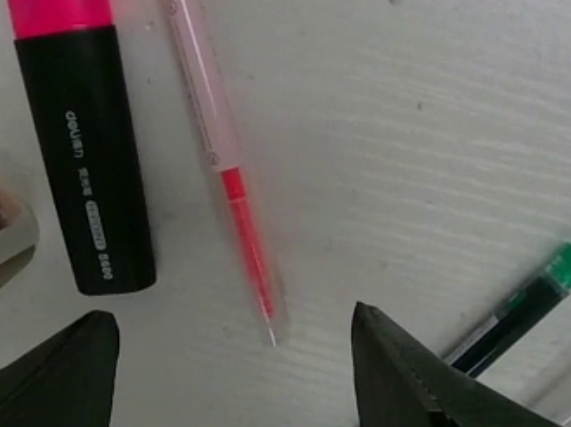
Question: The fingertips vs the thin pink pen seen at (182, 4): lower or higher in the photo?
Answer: Lower

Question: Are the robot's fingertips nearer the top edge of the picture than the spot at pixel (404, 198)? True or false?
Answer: False

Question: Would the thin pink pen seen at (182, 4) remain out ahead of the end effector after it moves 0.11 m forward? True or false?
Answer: False

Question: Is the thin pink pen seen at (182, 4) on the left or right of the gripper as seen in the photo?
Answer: left

